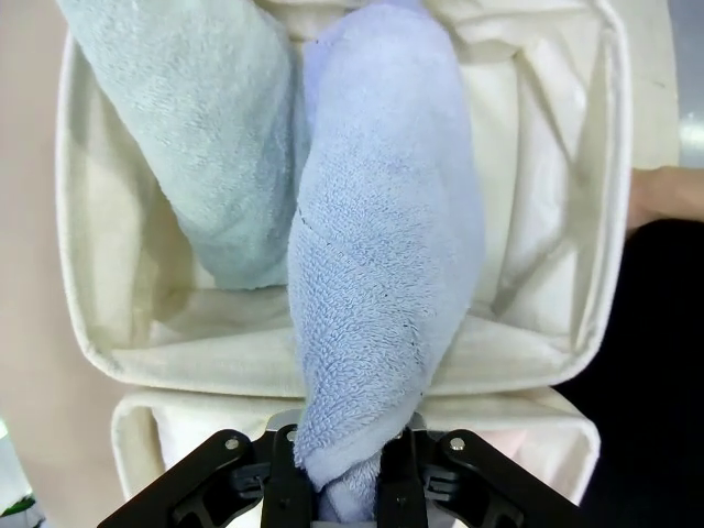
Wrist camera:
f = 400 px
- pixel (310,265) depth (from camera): 4.6 inches.
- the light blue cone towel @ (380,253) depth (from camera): 4.5 inches.
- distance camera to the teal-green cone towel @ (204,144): 6.4 inches.
